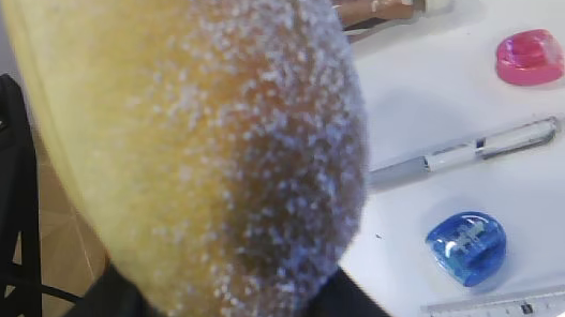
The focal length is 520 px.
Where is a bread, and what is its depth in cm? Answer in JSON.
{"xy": [180, 45], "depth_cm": 7.5}
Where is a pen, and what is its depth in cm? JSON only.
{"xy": [539, 133], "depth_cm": 33.7}
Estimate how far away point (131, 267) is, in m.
0.084
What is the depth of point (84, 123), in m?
0.079
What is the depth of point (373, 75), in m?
0.420
